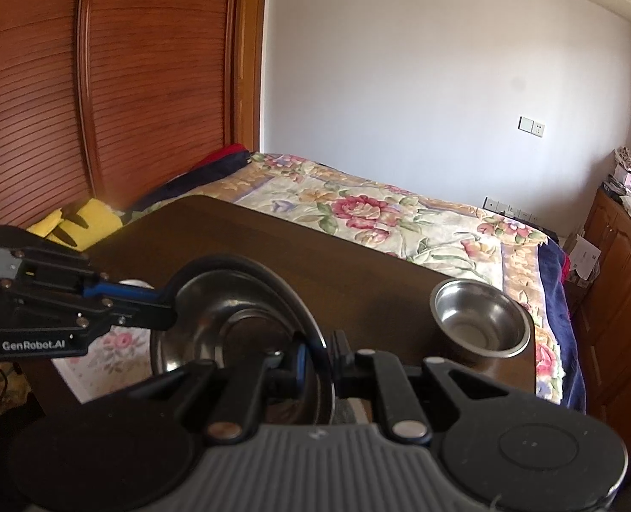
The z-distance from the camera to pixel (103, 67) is 71.6 centimeters.
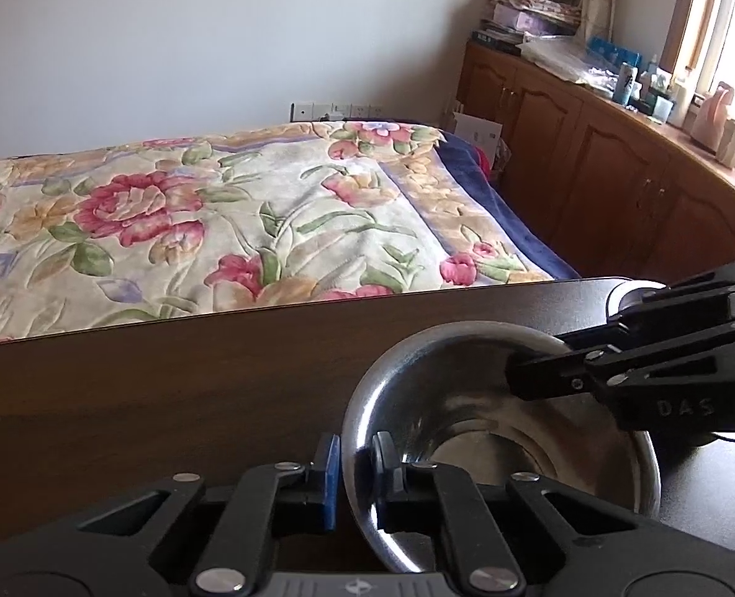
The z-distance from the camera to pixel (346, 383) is 23.3 centimeters.
